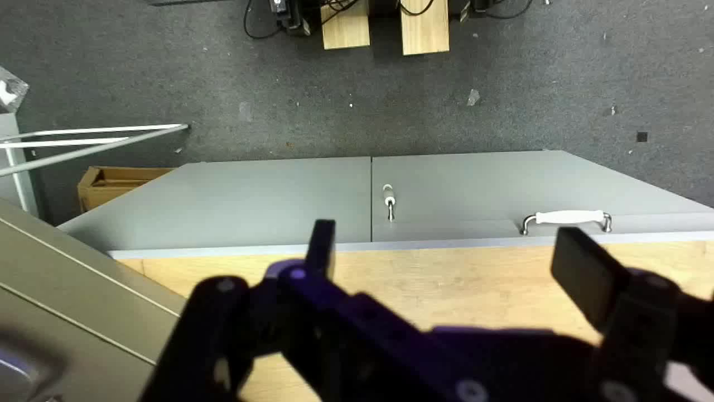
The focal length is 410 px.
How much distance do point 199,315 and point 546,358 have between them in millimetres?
78

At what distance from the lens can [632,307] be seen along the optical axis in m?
0.096

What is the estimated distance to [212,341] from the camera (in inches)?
3.45

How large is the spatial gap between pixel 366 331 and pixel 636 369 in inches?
1.96

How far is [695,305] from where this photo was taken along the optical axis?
0.371 feet

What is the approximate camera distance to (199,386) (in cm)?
7.7

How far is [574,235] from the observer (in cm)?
14.7

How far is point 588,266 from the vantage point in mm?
135

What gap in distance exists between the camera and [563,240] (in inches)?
5.99

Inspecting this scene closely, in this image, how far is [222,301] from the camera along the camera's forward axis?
0.101m

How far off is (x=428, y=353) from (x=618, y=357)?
0.117ft

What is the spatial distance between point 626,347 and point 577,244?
2.63 inches

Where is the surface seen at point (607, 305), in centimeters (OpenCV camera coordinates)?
(7.6, 3.2, 12.6)

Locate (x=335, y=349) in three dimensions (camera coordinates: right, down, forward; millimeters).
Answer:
(-6, 34, 95)
